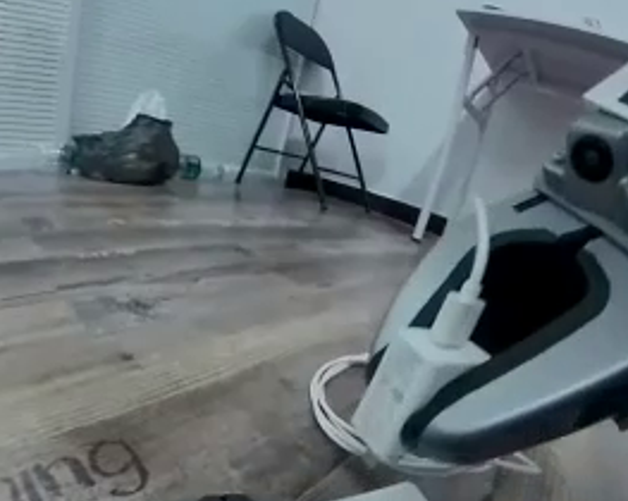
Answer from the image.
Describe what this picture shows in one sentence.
A gripper holds a white charger with a cable above a wood-look floor, with a dark bag, a folding chair and a white table near the walls.
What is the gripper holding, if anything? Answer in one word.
Charger
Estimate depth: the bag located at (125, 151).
approximately 94.4 centimetres
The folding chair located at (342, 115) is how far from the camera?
approximately 140.2 centimetres
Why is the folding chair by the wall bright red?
The folding chair is black, not red.
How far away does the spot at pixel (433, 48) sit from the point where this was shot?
approximately 164.9 centimetres
